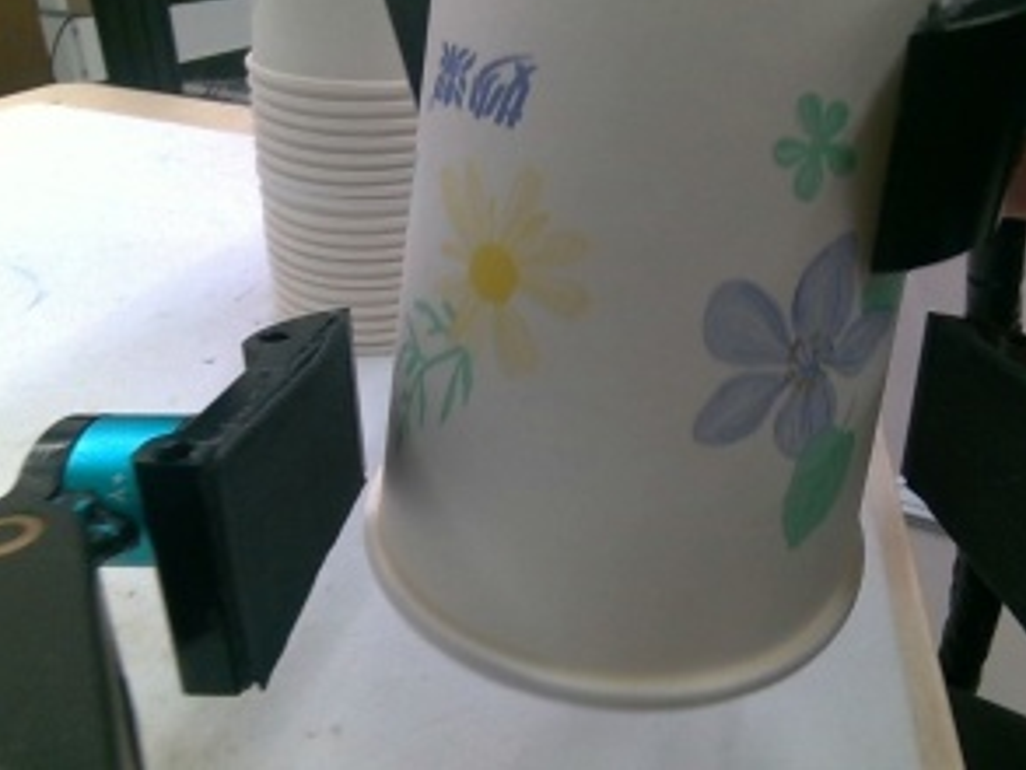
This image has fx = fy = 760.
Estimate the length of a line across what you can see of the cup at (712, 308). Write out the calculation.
Actual size ≈ 4.8 cm
Edge pixels: (406, 272), (890, 329)
Size in the image = √((890 − 406)² + (329 − 272)²) = 487 px
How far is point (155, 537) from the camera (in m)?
0.068
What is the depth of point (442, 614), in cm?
8.1
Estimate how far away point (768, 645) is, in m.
0.080
